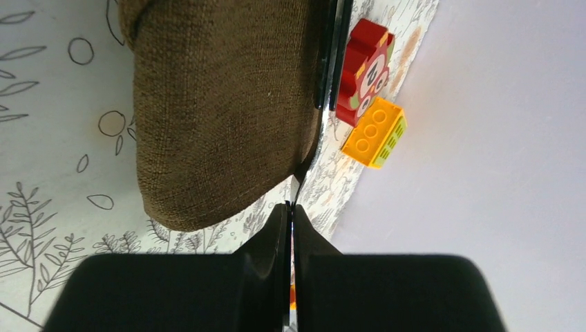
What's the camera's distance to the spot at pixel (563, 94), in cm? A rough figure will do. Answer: About 28 cm.
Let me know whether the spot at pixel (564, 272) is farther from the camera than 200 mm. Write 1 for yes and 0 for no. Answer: 1
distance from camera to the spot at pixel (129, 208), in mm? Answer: 112 mm from the camera.
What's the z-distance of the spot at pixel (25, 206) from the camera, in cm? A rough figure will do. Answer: Approximately 8 cm.
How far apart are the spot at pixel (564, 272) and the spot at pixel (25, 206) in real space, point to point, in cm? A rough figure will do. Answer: Straight line: 49 cm.
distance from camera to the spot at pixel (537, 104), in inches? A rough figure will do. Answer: The camera is 11 in from the spot at pixel (537, 104).
